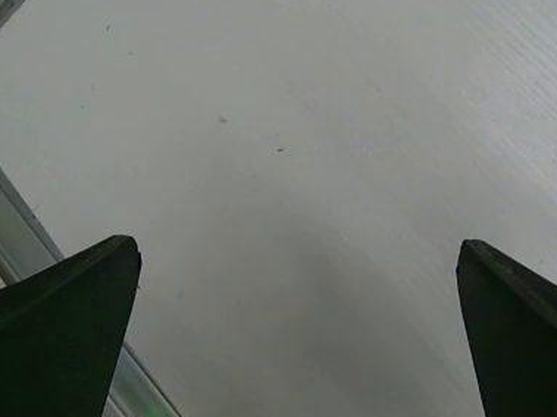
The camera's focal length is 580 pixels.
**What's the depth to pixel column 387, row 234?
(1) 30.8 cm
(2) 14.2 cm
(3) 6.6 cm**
1

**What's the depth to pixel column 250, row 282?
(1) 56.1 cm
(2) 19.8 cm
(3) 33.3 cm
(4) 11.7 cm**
3

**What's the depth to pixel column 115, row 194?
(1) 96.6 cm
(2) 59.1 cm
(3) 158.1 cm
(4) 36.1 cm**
4

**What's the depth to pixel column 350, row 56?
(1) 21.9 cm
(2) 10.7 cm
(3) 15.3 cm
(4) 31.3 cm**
4

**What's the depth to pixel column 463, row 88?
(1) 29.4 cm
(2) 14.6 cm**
1

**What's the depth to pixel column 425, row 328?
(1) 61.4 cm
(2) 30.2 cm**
2

